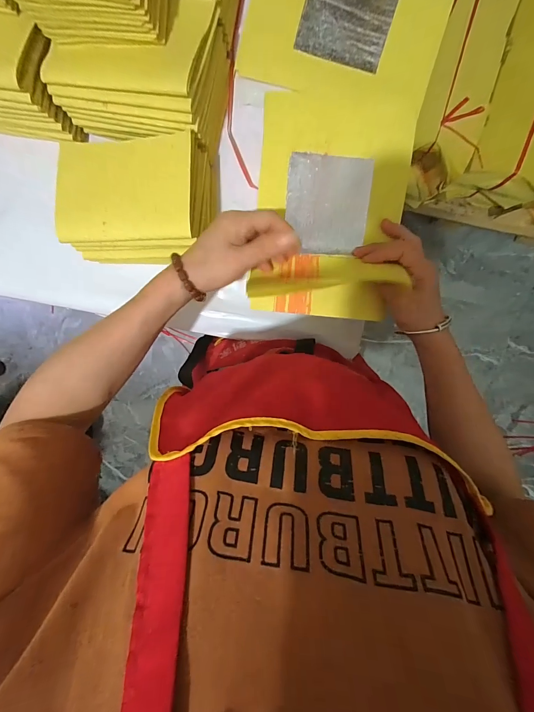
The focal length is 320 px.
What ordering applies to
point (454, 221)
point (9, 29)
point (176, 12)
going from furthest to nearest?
point (454, 221) > point (9, 29) > point (176, 12)

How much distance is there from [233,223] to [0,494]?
0.26m

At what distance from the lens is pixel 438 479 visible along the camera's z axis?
19.7 cm

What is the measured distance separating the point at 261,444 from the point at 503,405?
163.3 centimetres

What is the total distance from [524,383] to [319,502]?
1.65 meters

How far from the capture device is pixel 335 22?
36.6 cm

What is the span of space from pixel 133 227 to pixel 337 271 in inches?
8.91

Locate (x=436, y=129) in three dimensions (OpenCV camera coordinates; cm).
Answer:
(42.6, -57.2, 79.1)

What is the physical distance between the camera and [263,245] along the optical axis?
27.8 centimetres

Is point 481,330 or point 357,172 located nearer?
point 357,172

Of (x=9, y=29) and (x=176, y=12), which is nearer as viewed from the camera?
(x=176, y=12)

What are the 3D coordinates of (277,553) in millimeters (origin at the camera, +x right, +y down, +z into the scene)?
(5, 96, 158)

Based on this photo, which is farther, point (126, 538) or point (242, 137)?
point (242, 137)

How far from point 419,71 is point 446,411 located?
401 millimetres

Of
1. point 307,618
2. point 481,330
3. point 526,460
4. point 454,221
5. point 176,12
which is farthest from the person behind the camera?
point 526,460

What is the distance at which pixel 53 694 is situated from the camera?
129 mm

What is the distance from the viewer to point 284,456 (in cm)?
19.7

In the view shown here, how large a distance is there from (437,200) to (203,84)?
1.09 meters

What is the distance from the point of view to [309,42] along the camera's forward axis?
370mm

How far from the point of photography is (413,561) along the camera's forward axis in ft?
0.52

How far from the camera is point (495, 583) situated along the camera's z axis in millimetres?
163

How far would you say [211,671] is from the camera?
0.13 m

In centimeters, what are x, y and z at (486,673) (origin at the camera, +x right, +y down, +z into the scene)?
(9.0, 13.1, 13.6)
